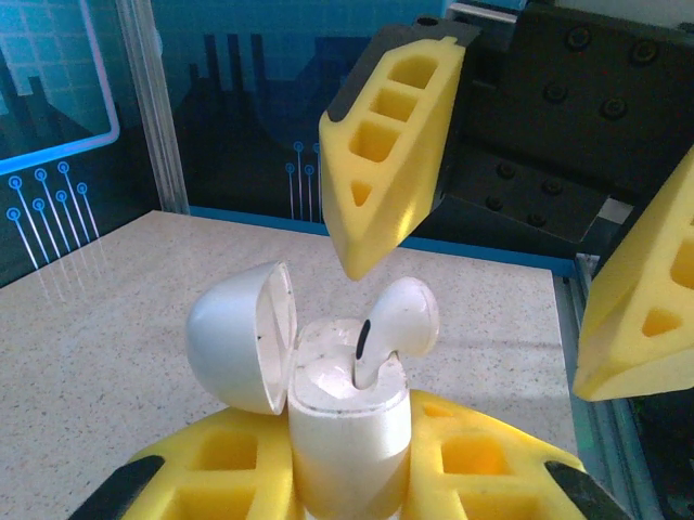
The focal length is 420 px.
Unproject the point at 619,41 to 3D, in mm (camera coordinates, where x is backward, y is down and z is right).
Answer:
(-104, -54, 68)

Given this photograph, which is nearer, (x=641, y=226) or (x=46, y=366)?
(x=641, y=226)

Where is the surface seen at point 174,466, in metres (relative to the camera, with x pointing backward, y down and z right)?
(-0.060, 0.030, -0.025)

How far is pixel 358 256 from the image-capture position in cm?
9.7

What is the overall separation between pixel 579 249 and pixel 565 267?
34 millimetres

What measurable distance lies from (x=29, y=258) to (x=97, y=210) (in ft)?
0.42

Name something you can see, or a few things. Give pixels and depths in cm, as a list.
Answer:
- charging case (345,428): 6.0 cm
- lid (241,336): 6.4 cm
- white earbud (398,317): 7.7 cm

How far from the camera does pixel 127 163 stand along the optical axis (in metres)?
0.74

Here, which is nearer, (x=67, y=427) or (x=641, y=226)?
(x=641, y=226)

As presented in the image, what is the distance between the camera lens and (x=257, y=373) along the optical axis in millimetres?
64

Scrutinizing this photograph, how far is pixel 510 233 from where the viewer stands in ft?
2.17

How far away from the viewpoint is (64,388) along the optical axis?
406mm

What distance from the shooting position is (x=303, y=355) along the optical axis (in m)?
0.08

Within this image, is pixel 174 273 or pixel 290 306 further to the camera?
pixel 174 273

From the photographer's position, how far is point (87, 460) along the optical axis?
0.34m

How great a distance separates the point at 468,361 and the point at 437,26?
0.38 m

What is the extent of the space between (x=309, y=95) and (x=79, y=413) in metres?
0.53

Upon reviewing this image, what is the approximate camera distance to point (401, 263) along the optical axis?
2.035ft
